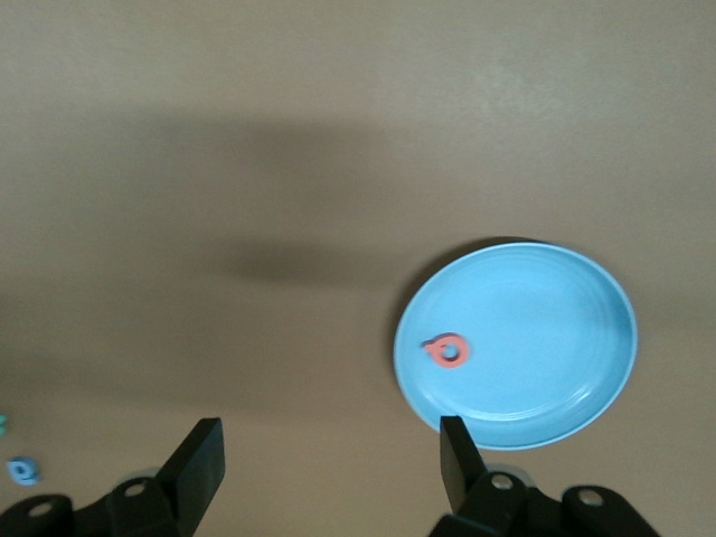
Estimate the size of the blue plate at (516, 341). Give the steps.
Actual span ≈ 19.6 cm
Edges: (395, 346), (636, 346)
Span in pixels = 636 - 395 = 241 px
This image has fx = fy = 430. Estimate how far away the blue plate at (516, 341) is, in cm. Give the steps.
Distance from the camera = focal length · actual span / span in pixels = 430 · 19.6 / 241 = 35.0 cm
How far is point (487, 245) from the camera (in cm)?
35.8
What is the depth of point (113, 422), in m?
0.446
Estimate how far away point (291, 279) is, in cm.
37.9
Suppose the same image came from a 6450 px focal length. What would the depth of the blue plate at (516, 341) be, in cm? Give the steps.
Distance from the camera = focal length · actual span / span in pixels = 6450 · 19.6 / 241 = 524.6 cm
